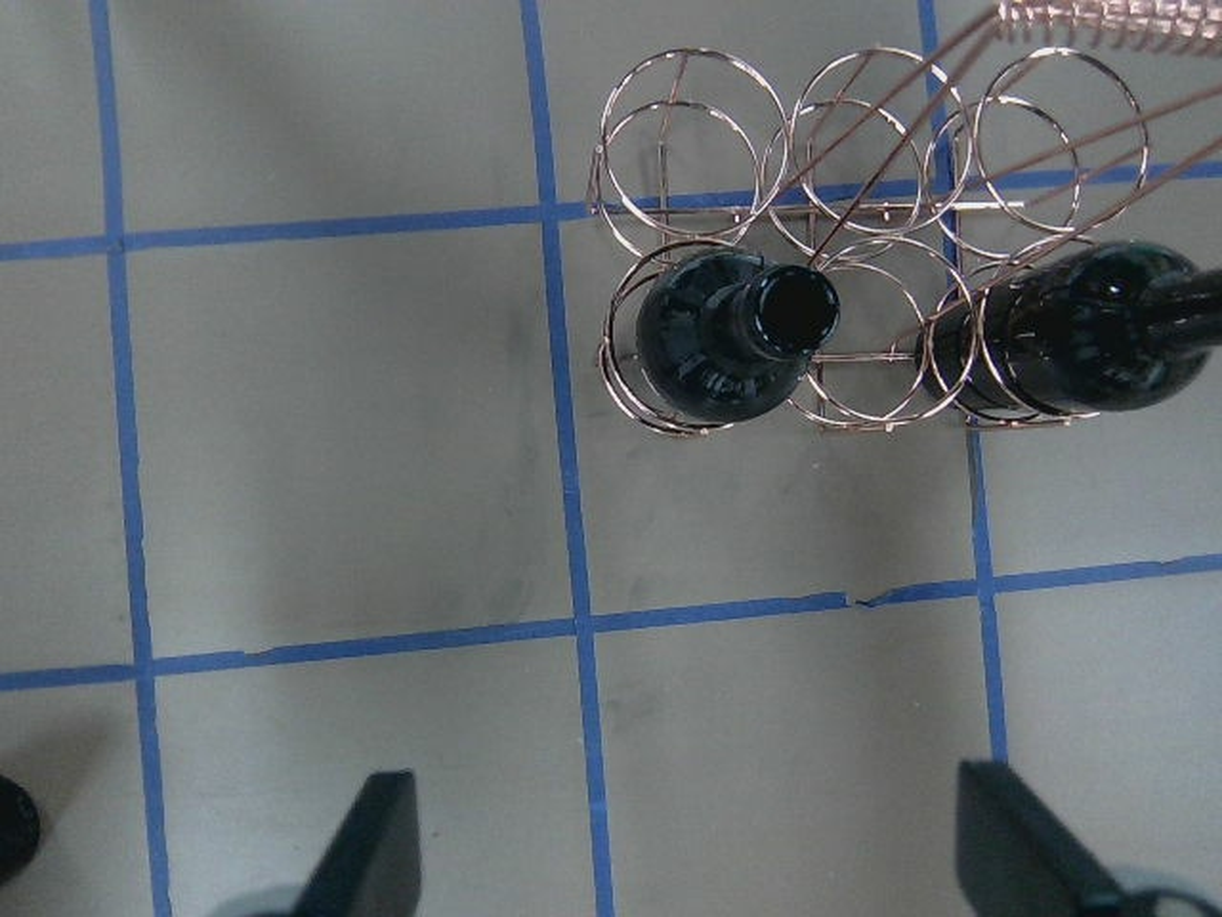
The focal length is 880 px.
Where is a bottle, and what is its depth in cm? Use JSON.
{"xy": [732, 323], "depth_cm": 28.5}
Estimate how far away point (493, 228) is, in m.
0.50
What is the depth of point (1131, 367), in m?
0.35
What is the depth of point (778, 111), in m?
0.52
